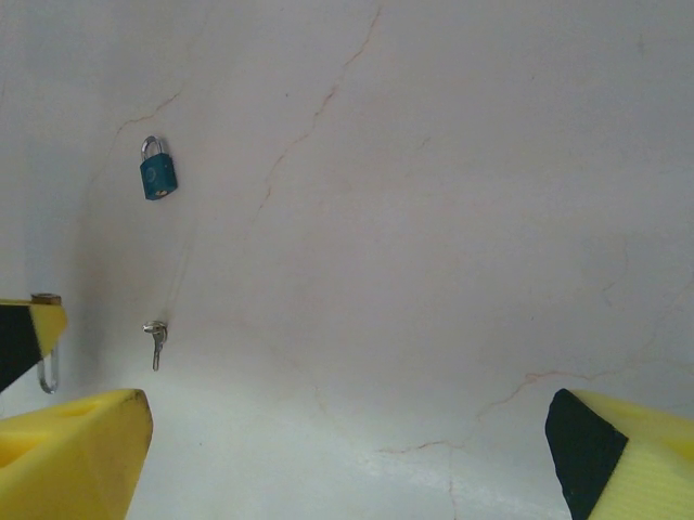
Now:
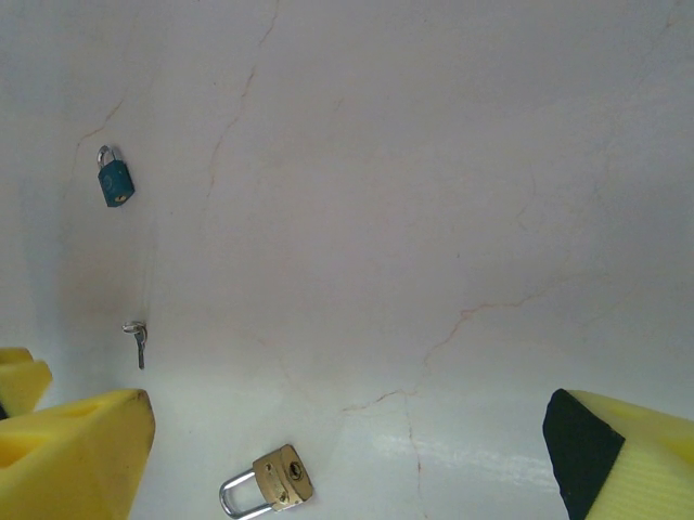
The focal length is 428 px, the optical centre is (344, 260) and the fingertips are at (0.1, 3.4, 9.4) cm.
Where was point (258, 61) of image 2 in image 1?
[340, 82]
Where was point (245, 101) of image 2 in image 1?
[319, 119]
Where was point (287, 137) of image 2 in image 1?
[361, 164]
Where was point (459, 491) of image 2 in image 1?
out of view
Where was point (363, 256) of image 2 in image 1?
[427, 299]
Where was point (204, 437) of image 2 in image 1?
[217, 450]
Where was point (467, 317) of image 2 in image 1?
[532, 381]
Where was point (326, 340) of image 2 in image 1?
[370, 377]
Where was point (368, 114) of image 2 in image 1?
[455, 158]
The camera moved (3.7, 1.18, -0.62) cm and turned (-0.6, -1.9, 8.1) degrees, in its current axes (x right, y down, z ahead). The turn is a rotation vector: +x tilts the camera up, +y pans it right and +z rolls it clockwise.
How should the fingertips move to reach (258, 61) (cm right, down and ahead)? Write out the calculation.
Same point in image 1: (340, 82)
Lens distortion: small
Corrected for the turn = (340, 82) rotated by (0.6, 1.9, -8.1) degrees = (329, 78)
Disparity in x = 329 - 258 = 71 px
Pixels from centre = 329 - 344 = -15 px
Depth = (focal length * move right - pixels from centre * move ahead) / disparity = (428 * 3.7 - (-15) * (-0.62)) / 71 = (1583.6 - 9.3) / 71 = 1574.3 / 71 = 22.2 cm
Right of the camera = (x - centre x) * depth / focal length = (258 - 344) * 22.2 / 428 = -4.5 cm
Down from the camera = (y - centre y) * depth / focal length = (61 - 260) * 22.2 / 428 = -10.3 cm
From the fingertips = (right, down, depth) - fingertips = (-4.5, -10.3, 22.2) - (0.1, 3.4, 9.4) = (-4.6, -13.7, 12.8) cm
Would closing now pinch that exact spot? no
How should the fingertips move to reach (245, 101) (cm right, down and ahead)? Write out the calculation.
Same point in image 1: (319, 119)
Lens distortion: small
Corrected for the turn = (319, 119) rotated by (0.6, 1.9, -8.1) degrees = (313, 118)
Disparity in x = 313 - 245 = 68 px
Pixels from centre = 313 - 344 = -31 px
Depth = (focal length * move right - pixels from centre * move ahead) / disparity = (428 * 3.7 - (-31) * (-0.62)) / 68 = (1583.6 - 19.22) / 68 = 1564.38 / 68 = 23.0 cm
Right of the camera = (x - centre x) * depth / focal length = (245 - 344) * 23.0 / 428 = -5.3 cm
Down from the camera = (y - centre y) * depth / focal length = (101 - 260) * 23.0 / 428 = -8.5 cm
From the fingertips = (right, down, depth) - fingertips = (-5.3, -8.5, 23.0) - (0.1, 3.4, 9.4) = (-5.4, -11.9, 13.6) cm
Would closing now pinch that exact spot? no
